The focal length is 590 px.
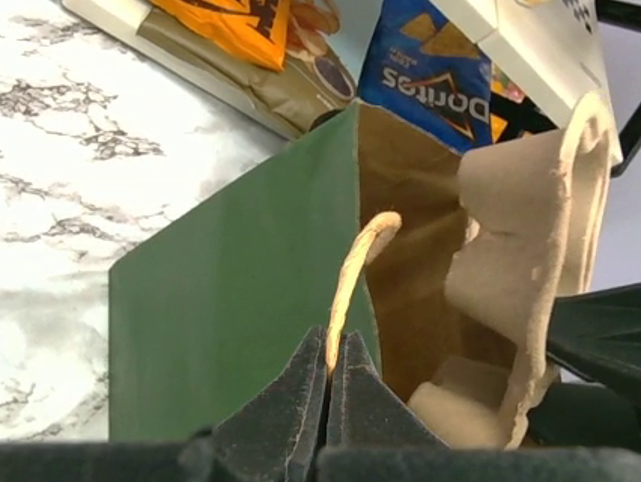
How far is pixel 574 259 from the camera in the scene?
23.7cm

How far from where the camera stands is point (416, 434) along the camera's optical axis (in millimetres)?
81

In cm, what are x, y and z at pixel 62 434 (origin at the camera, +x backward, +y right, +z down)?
(-37.7, -16.3, 12.3)

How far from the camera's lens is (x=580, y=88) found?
0.548m

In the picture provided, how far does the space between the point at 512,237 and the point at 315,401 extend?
0.128 metres

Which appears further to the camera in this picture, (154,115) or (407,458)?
(154,115)

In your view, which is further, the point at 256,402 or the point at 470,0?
the point at 470,0

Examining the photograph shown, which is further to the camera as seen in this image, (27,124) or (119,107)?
(119,107)

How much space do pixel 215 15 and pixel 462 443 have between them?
38.9 centimetres

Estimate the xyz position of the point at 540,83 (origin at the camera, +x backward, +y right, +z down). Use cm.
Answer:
(-48.4, 18.4, -13.1)

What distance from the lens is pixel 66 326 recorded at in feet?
1.308

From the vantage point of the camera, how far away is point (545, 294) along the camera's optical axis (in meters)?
0.182

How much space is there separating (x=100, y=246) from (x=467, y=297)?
0.300 meters

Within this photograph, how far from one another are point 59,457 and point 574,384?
24.7 centimetres

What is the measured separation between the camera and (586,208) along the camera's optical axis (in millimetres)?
230

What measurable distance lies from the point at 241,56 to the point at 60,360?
0.908ft

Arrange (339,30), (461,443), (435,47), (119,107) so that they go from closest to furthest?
(461,443) → (119,107) → (339,30) → (435,47)

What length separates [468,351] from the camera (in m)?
0.251

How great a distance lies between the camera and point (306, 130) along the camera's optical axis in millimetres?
534

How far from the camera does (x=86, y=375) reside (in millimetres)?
398

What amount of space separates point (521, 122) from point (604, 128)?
0.530 metres

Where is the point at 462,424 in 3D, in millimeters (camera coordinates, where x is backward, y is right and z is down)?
(-213, 53, 68)

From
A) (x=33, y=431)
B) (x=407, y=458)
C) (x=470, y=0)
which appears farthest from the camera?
(x=470, y=0)
